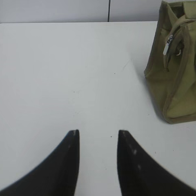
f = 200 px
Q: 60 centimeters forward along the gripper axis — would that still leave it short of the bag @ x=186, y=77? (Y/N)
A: N.
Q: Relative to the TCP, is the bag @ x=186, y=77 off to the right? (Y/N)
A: Y.
